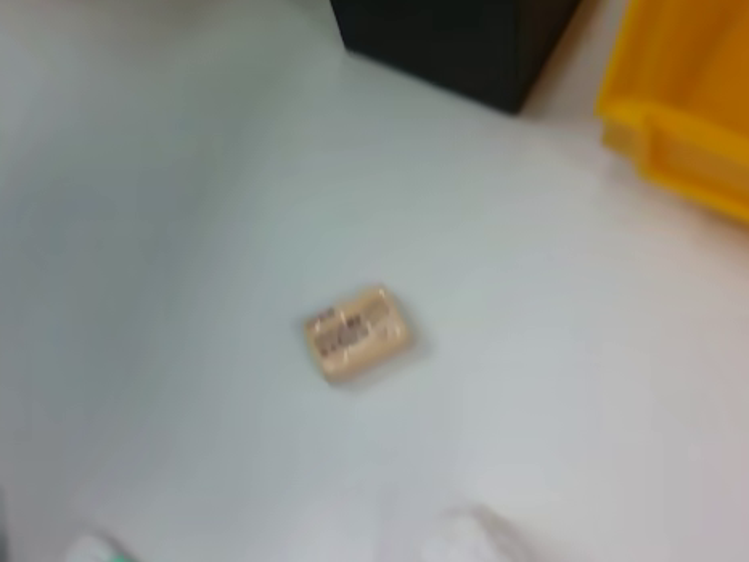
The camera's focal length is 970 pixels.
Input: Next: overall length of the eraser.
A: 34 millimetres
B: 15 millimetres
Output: A
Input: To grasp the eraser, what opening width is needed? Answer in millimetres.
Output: 24 millimetres
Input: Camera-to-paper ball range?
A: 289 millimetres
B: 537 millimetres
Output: A
